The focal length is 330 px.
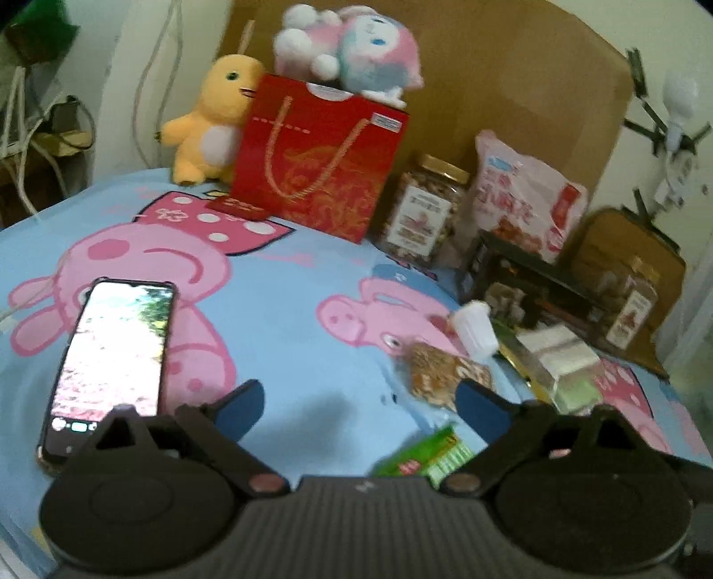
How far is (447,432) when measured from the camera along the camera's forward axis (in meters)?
0.202

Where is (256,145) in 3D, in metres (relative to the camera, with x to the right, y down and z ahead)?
(-0.149, -0.219, 0.400)

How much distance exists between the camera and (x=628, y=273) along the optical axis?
42.0 centimetres

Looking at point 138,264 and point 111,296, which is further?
point 138,264

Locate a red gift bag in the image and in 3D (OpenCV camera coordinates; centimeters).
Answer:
[320,169], at (-5.9, -18.1, 41.3)

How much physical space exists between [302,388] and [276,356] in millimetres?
32

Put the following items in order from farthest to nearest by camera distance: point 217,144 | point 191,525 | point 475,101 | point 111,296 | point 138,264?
point 475,101 > point 217,144 > point 138,264 > point 111,296 > point 191,525

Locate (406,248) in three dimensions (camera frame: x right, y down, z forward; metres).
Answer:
(0.058, -0.081, 0.468)

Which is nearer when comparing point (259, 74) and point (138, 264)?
point (138, 264)

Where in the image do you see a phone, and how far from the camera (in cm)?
(111, 356), 16.1 cm

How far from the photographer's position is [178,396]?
0.170 metres

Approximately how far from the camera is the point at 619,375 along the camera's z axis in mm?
408

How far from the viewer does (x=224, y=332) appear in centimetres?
22.6

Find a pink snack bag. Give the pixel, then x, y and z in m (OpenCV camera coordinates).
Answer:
(522,200), at (0.248, -0.167, 0.466)

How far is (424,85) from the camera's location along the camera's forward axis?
1.483 feet

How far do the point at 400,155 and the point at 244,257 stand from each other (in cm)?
33.0

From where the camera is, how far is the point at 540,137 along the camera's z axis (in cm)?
46.4

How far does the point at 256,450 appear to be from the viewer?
164 mm

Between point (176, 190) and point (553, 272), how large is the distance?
554mm

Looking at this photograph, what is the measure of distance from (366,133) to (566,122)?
1.219 ft

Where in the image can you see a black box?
[526,284]

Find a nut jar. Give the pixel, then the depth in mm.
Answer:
(423,209), 437 mm
